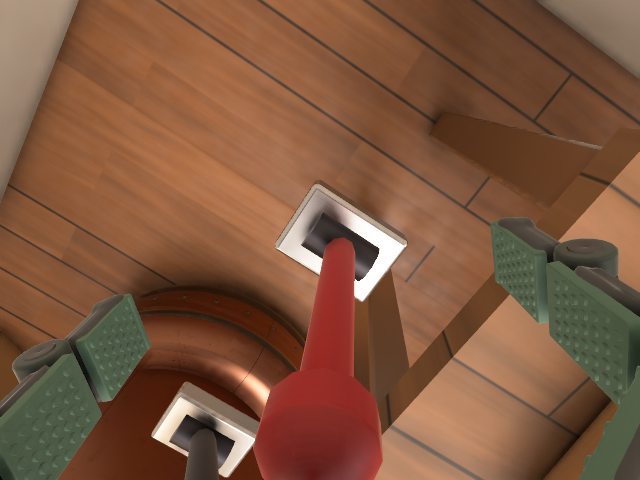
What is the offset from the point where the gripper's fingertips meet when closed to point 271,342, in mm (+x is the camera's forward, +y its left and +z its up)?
(611, 83, -164)

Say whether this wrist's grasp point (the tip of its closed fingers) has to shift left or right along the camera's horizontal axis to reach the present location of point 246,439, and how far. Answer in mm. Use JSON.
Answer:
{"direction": "left", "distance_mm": 44}

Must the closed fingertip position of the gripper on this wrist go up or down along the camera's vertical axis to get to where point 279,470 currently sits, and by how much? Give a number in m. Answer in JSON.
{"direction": "down", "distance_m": 0.030}

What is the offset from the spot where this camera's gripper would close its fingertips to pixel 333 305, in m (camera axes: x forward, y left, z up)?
(-0.016, -0.008, -0.005)

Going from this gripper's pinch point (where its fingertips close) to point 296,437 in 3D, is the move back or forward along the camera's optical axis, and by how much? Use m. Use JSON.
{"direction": "back", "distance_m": 0.078}

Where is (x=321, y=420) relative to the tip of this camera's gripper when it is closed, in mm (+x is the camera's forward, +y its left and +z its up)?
(-76, -3, -20)

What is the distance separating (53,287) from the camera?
919mm

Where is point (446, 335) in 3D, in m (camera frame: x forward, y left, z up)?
(0.271, -0.078, -0.059)

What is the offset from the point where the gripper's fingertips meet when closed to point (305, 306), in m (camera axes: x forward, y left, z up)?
(0.716, 0.026, -0.116)

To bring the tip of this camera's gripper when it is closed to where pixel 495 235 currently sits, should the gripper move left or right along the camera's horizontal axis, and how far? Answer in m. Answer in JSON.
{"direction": "right", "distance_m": 0.066}

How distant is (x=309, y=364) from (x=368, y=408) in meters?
0.026

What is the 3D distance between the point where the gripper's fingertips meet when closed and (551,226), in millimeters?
147

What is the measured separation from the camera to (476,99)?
2.412 ft

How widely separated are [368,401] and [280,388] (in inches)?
0.84

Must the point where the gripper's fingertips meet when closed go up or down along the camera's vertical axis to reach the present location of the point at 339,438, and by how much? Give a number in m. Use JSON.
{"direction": "down", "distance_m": 0.024}

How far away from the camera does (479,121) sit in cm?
52.4

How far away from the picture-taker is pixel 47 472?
115 millimetres

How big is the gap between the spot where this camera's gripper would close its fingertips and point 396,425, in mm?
146

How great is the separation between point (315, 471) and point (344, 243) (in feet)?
0.445

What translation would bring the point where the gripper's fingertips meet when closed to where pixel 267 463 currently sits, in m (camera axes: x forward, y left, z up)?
(-0.075, 0.008, -0.030)
